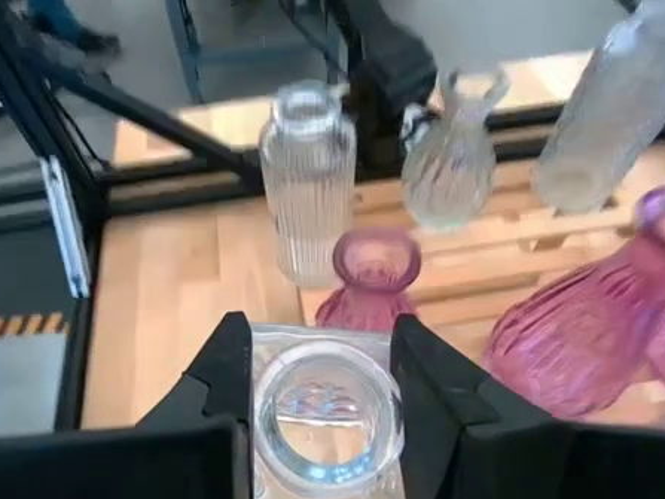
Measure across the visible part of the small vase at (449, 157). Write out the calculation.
Real span ≈ 10.0 cm
Opposite edges: (439, 228), (463, 73)
Apparent span = √((463 - 439)² + (228 - 73)²) = 157 px
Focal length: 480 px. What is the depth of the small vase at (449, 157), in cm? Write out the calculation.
Distance from the camera = focal length · real span / apparent span = 480 · 10.0 / 157 = 30.6 cm
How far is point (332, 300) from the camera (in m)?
0.25
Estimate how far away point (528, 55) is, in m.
2.15
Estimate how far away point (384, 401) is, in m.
0.10
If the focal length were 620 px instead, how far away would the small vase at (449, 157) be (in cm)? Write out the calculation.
Distance from the camera = focal length · real span / apparent span = 620 · 10.0 / 157 = 39.5 cm
